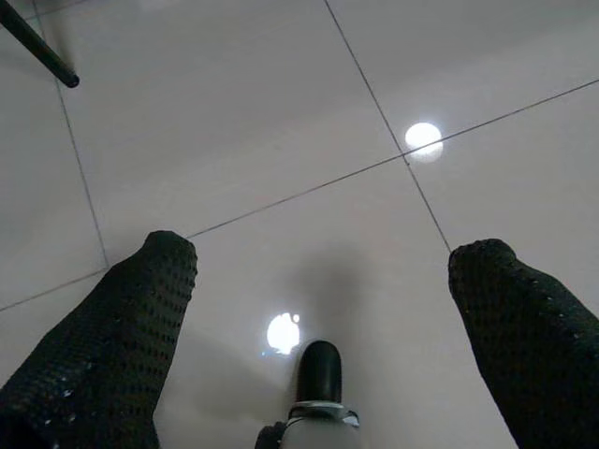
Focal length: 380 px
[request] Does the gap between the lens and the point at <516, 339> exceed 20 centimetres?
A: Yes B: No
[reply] B: No
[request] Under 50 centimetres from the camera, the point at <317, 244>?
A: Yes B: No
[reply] B: No
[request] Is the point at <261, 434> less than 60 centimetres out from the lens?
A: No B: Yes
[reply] B: Yes
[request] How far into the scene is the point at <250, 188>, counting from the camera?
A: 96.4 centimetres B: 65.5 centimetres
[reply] B: 65.5 centimetres
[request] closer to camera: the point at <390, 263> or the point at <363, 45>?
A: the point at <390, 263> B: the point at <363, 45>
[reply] A: the point at <390, 263>
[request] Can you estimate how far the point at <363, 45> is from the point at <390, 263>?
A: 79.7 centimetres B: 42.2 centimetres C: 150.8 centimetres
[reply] B: 42.2 centimetres
